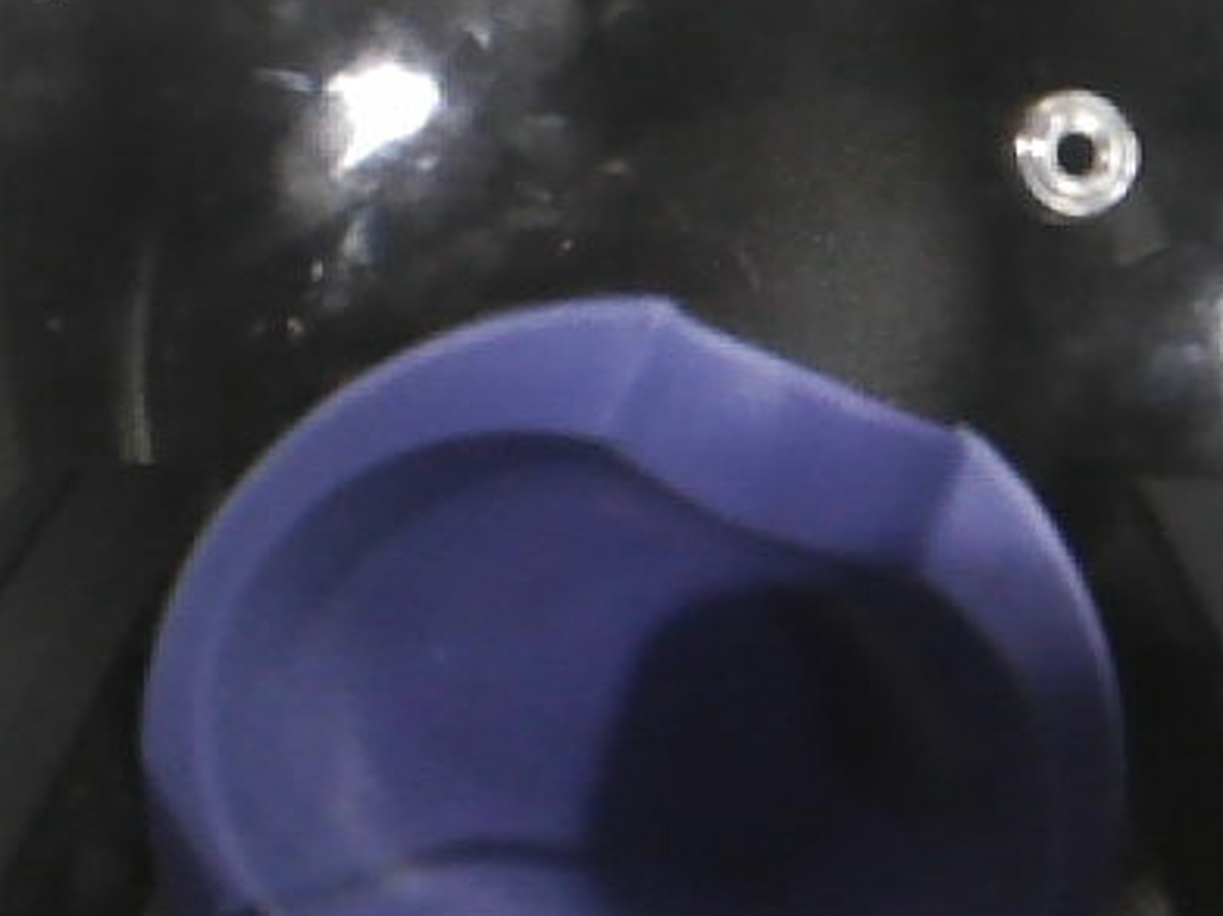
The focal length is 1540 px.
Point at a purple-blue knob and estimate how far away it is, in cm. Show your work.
Pixel: (639, 683)
Edges: (148, 676), (1115, 676)
Size in the image = 1115 - 148 = 967 px
Real size ≈ 5.3 cm
Depth = focal length * real size / size in the image = 1540 * 5.3 / 967 = 8.4 cm
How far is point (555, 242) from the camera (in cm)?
20.4
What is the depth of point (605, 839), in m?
0.09
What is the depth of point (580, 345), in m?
0.08
